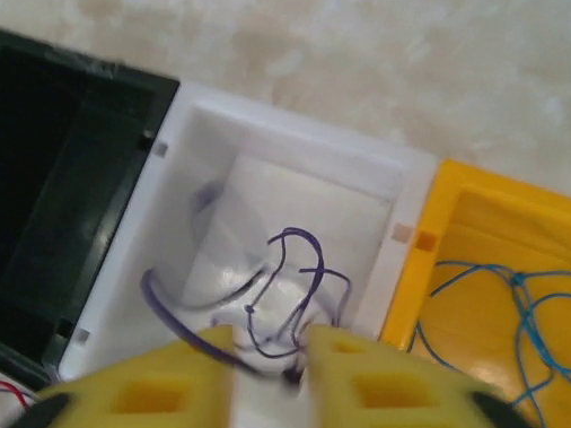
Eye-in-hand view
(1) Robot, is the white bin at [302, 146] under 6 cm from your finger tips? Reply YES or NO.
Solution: NO
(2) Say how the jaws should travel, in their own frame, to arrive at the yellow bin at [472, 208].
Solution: right by 8.9 cm / down by 2.4 cm / forward by 10.0 cm
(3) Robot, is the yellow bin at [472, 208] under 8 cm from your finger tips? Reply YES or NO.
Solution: NO
